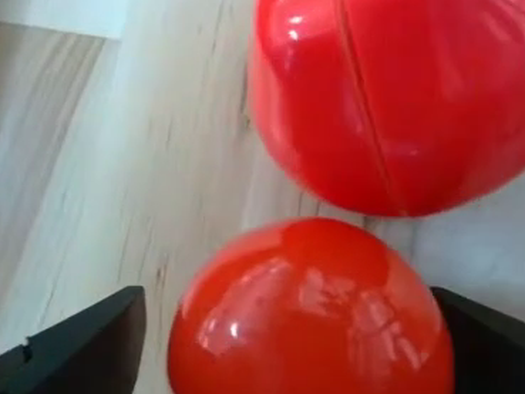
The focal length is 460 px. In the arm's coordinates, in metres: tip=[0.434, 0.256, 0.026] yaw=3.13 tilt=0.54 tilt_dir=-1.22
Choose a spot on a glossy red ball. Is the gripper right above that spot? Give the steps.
Glossy red ball: pixel (310, 343)
Going straight down, the gripper lands at: (285, 307)
Gap right in the image ≈ 0.008 m
Gap up in the image ≈ -0.005 m
Image right, in the arm's axes = (cos(yaw), sin(yaw)) = (cos(3.13), sin(3.13)) = (-1.000, 0.012)
Image up, in the arm's axes = (-sin(yaw), cos(yaw)) = (-0.012, -1.000)
Move = gap right * image right + gap up * image up = 0.008 * (-1.000, 0.012) + (-0.005) * (-0.012, -1.000) = (-0.008, 0.005) m
Target = tip + move = (0.434, 0.256) + (-0.008, 0.005) = (0.426, 0.261) m
Distance to move = sqrt((-0.008)^2 + 0.005^2) = 0.009 m
Lined up (within 0.02 m)? 0.009 < 0.02, so yes
